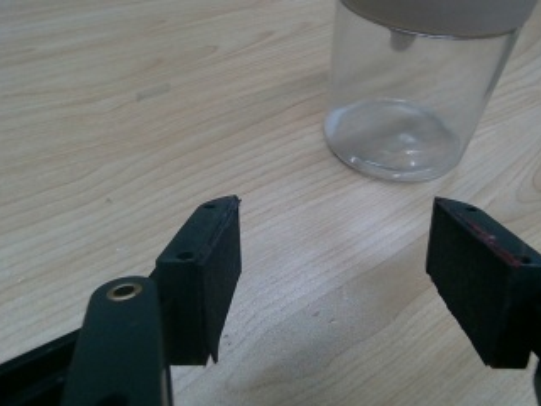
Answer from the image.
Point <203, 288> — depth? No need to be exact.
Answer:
7 centimeters.
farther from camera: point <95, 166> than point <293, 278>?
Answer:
Yes.
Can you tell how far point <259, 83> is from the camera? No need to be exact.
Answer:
25 centimeters.
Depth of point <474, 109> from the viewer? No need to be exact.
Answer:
16 centimeters.
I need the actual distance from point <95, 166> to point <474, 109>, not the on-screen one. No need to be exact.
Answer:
19 centimeters.
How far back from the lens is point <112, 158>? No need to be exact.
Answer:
20 centimeters.
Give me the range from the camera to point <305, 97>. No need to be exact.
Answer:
23 centimeters.
